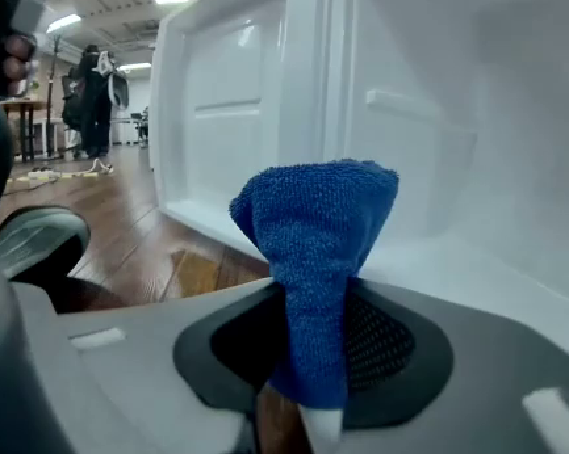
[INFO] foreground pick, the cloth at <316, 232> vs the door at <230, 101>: The cloth
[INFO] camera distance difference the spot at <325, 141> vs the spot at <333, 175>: 48 mm
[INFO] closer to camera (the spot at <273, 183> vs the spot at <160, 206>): The spot at <273, 183>
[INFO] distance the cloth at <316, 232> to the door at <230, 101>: 223 mm
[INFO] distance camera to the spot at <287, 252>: 92 mm
